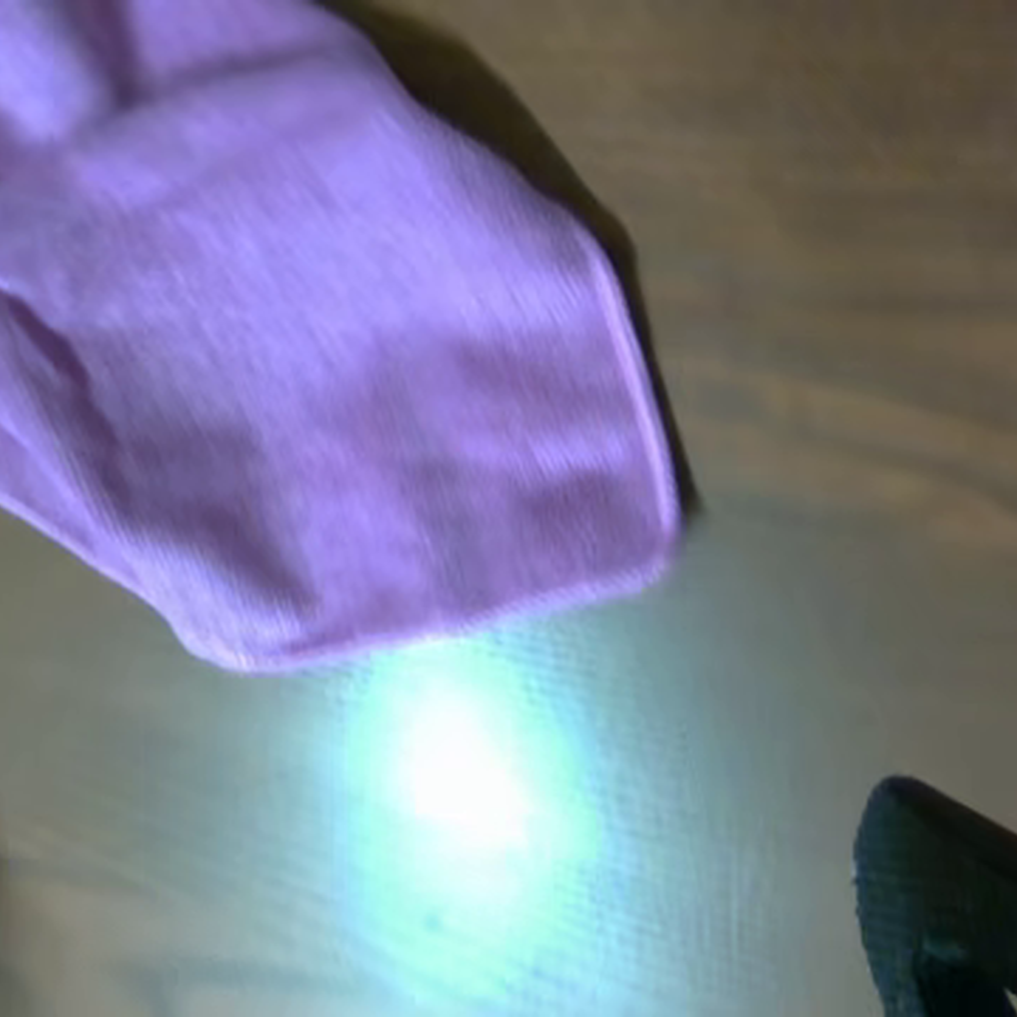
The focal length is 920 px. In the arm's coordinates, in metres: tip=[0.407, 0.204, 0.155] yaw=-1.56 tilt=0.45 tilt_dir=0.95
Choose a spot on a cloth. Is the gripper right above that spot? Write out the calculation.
Cloth: pixel (261, 312)
Going straight down, the gripper lands at: (628, 547)
Offset right in the image ≈ -0.102 m
Offset up in the image ≈ 0.060 m
Image right, in the arm's axes = (cos(yaw), sin(yaw)) = (cos(-1.56), sin(-1.56)) = (0.011, -1.000)
Image up, in the arm's axes = (-sin(yaw), cos(yaw)) = (1.000, 0.011)
Move = offset right × image right + offset up × image up = -0.102 × (0.011, -1.000) + 0.060 × (1.000, 0.011) = (0.059, 0.103) m
New position = tip + move = (0.407, 0.204) + (0.059, 0.103) = (0.466, 0.307) m
Distance to move = √(0.059² + 0.103²) = 0.119 m
Lined up (within 0.02 m)? 0.119 ≥ 0.02, so no
